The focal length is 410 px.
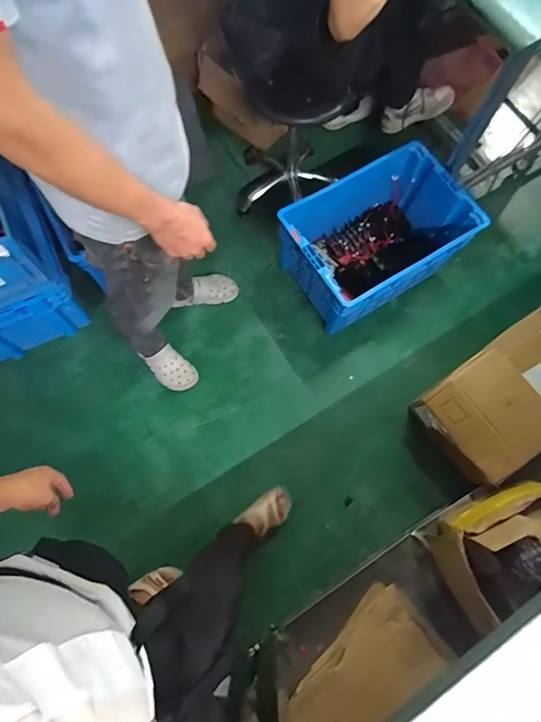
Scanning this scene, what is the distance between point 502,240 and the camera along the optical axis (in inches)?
67.58

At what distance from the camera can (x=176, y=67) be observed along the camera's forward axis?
6.345 feet

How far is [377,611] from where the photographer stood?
120.0 centimetres

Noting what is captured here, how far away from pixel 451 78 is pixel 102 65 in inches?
68.23

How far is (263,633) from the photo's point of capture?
1187 mm

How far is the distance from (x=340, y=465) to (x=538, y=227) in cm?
148.1

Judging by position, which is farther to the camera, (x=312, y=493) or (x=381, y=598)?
(x=312, y=493)

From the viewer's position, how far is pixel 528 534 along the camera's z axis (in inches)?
41.07

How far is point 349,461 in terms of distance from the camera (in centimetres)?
146.6

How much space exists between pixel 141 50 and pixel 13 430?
4.864ft

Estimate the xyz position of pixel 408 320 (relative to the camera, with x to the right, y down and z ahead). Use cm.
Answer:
(53.4, -15.7, 156.7)

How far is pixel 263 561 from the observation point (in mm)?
1307

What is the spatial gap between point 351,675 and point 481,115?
1.603 m

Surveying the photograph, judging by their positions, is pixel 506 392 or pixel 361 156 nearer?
pixel 506 392

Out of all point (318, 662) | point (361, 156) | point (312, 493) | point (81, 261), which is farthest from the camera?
point (361, 156)

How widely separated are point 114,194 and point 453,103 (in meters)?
1.720

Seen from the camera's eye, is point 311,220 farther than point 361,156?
No

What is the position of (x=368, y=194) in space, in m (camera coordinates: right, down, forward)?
(0.392, -0.665, 1.616)

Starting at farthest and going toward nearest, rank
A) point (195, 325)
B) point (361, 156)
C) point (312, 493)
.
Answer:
point (361, 156) → point (195, 325) → point (312, 493)

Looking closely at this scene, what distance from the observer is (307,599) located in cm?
123.4

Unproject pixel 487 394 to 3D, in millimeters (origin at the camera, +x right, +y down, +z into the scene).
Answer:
(662, 101, 1238)

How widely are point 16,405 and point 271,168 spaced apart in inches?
55.52

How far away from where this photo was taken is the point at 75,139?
1.524 feet
